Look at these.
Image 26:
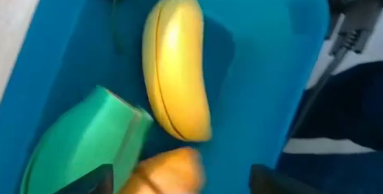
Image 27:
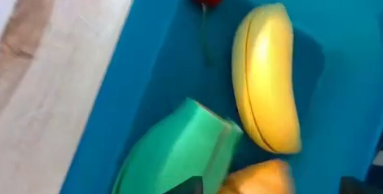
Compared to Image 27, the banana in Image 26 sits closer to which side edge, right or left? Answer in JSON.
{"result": "left"}
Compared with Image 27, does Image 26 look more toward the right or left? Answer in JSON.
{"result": "right"}
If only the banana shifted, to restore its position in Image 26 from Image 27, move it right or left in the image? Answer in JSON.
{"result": "left"}
